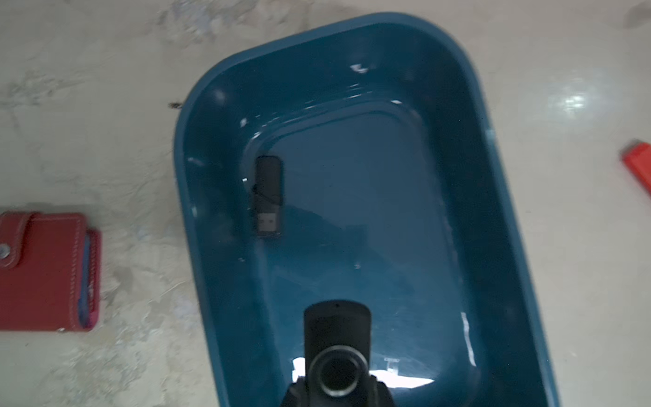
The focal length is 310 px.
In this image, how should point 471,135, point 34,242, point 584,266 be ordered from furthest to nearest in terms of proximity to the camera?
point 34,242, point 584,266, point 471,135

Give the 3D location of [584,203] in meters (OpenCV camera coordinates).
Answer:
(0.180, 0.000, 0.208)

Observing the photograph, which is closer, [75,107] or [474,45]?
[474,45]

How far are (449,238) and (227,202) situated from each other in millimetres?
153

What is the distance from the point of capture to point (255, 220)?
0.223 m

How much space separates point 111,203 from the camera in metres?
0.243

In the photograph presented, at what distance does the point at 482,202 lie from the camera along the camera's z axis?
17.3 cm

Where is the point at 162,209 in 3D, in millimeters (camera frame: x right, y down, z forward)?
(-119, 5, 238)

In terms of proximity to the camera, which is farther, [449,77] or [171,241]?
[171,241]

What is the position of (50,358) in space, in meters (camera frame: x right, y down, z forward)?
(-0.202, 0.108, 0.237)

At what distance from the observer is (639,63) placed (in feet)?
0.695

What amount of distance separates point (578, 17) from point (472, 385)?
0.252 metres

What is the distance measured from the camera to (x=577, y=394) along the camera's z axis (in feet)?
0.651

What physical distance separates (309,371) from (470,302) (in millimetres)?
164

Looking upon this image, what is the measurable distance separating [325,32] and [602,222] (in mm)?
216

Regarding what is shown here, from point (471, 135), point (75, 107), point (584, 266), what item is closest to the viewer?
point (471, 135)

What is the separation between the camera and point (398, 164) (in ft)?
0.719

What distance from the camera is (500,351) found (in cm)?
18.1

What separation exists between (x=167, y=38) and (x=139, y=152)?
84 mm

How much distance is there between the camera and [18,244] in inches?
8.87

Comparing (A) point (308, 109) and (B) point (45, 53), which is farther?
(B) point (45, 53)

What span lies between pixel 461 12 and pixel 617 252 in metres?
0.191

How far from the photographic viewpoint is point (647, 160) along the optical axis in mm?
200
